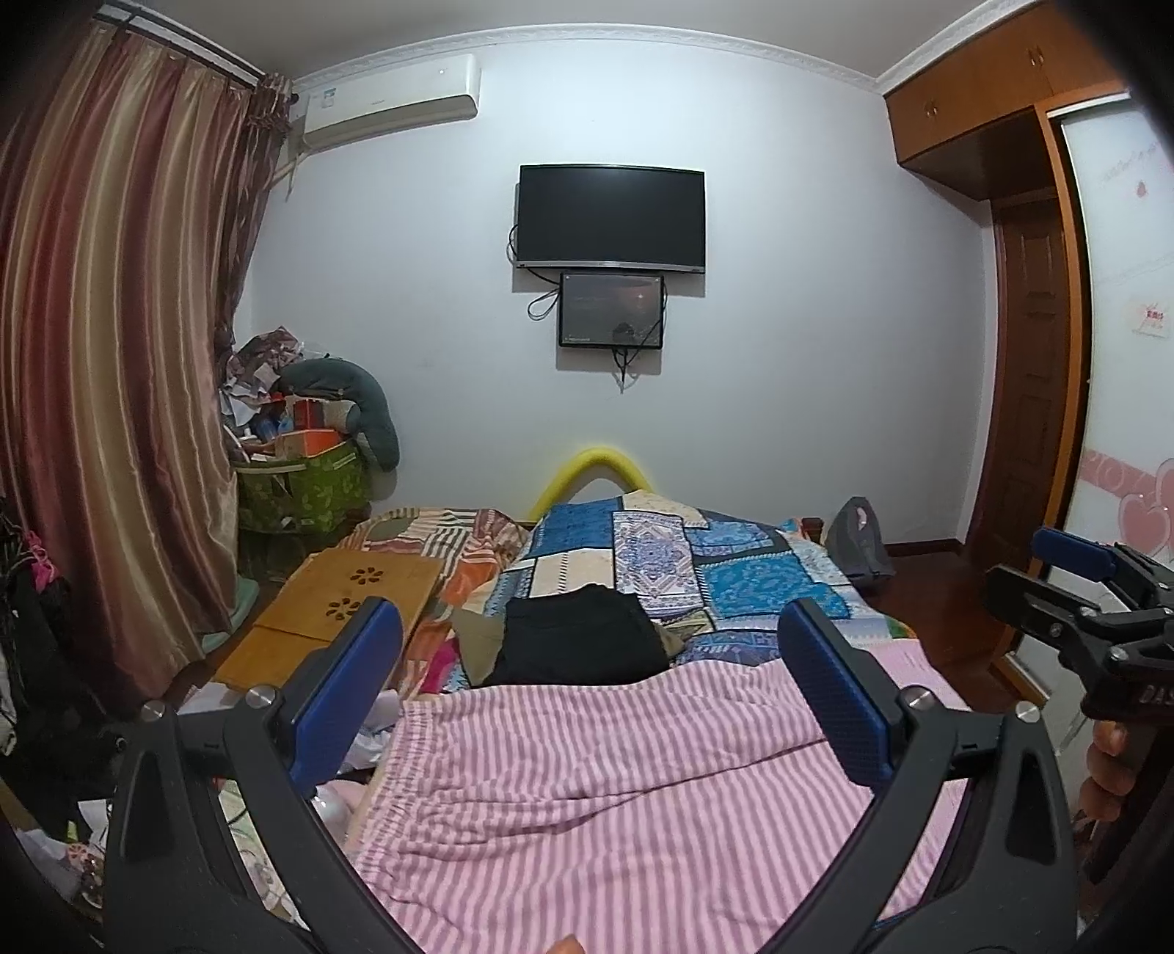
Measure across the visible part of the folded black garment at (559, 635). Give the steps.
True size ≈ 23.2 cm
Edges: (504, 635), (660, 635)
Size in the image = 660 − 504 = 156 px
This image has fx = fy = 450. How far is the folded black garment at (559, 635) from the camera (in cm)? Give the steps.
Distance = focal length × true size ÷ size in the image = 450 × 23.2 ÷ 156 = 66.9 cm
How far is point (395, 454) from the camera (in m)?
1.780
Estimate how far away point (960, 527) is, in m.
1.919
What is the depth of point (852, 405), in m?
1.778
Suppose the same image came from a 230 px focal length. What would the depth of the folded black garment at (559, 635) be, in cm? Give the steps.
Distance = focal length × true size ÷ size in the image = 230 × 23.2 ÷ 156 = 34.2 cm
